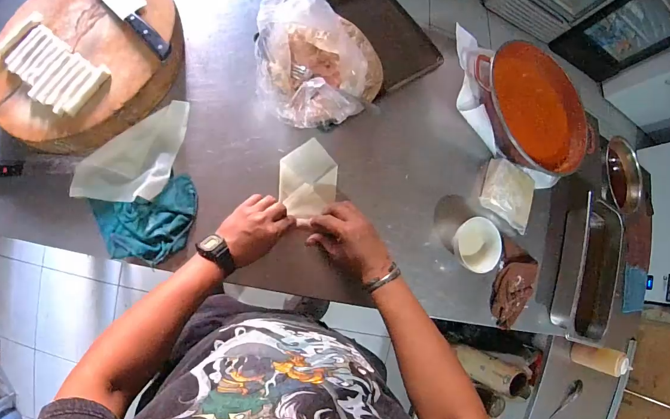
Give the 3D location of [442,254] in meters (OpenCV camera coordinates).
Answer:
(0.201, 0.077, 0.665)

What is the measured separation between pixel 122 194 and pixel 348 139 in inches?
15.70

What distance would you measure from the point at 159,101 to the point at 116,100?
0.302 feet

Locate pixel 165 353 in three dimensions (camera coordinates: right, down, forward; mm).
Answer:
(-206, 176, 395)

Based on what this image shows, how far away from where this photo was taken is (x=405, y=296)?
507 millimetres

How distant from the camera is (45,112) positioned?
458 mm

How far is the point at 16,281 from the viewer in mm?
1075

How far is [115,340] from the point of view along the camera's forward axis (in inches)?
13.35

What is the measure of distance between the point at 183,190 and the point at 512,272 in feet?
2.053

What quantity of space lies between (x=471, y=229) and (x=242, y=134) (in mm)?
426

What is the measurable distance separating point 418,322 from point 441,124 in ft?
1.290

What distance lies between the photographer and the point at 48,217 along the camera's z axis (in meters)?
0.508

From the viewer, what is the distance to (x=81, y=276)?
1.146 m

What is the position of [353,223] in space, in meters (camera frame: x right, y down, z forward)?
(0.028, 0.020, 0.545)

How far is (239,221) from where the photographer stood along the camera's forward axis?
0.513 meters

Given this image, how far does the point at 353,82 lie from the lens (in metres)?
0.590

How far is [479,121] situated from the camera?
0.646m
